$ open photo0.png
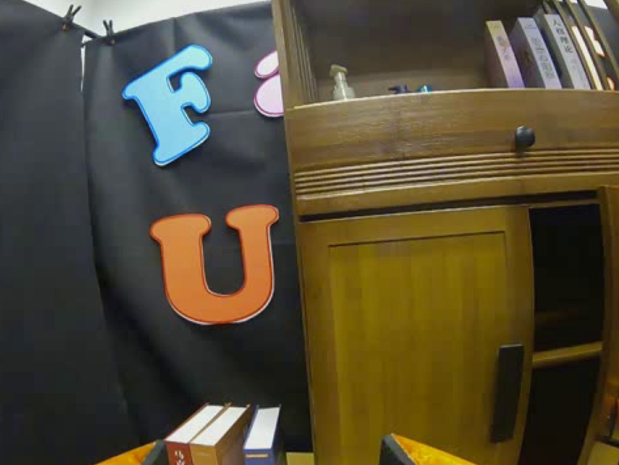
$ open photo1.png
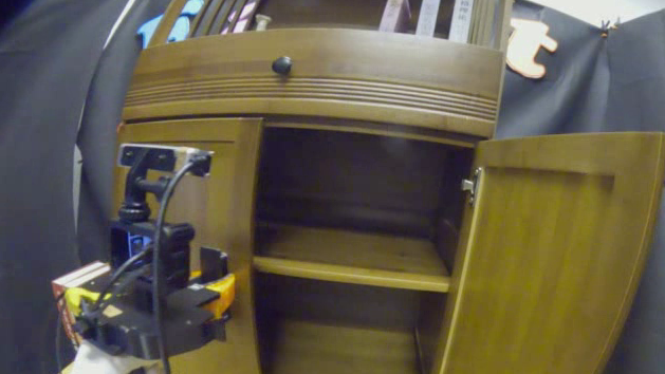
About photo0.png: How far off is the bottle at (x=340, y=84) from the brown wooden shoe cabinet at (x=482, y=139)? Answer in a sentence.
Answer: A string stretched from the brown wooden shoe cabinet at (x=482, y=139) to the bottle at (x=340, y=84) would measure 428 mm.
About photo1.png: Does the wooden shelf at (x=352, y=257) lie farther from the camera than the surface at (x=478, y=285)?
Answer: yes
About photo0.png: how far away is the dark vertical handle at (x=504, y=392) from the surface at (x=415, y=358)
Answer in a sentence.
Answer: The straight-line distance between the surface at (x=415, y=358) and the dark vertical handle at (x=504, y=392) is 122 mm.
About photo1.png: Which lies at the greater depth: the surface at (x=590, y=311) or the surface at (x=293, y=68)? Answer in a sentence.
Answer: Comparing the surface at (x=293, y=68) and the surface at (x=590, y=311), the more distant object is the surface at (x=293, y=68).
